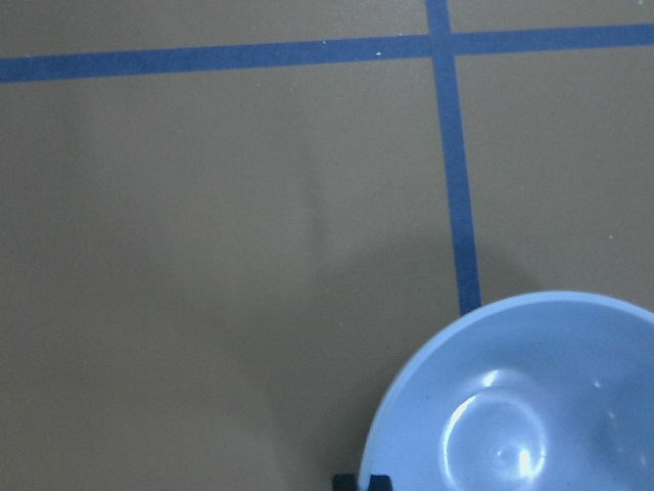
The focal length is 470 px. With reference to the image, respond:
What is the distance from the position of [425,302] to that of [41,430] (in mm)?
165

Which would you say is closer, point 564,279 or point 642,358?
point 642,358

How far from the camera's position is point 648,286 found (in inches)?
8.46

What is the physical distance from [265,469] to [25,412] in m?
0.10

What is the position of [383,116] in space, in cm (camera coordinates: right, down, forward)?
(2.4, -5.7, 20.5)

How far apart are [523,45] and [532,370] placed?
0.14 meters

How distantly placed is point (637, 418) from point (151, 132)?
0.736ft

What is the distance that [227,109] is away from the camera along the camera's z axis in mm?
198

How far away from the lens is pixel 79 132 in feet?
0.63

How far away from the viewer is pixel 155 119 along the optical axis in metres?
0.20

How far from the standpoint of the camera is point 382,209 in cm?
20.4

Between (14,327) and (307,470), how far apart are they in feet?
0.43

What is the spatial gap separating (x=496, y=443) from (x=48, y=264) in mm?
197

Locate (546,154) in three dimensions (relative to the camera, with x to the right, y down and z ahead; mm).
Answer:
(98, -41, 212)

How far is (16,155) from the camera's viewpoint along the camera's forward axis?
0.624 ft

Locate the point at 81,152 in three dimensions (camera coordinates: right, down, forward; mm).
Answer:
(-100, -38, 192)

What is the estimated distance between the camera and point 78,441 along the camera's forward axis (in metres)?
0.19

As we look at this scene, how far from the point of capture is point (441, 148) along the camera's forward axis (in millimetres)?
208

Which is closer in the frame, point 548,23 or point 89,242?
point 89,242

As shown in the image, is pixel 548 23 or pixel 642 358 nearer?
pixel 642 358

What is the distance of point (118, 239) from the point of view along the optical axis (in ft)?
0.63
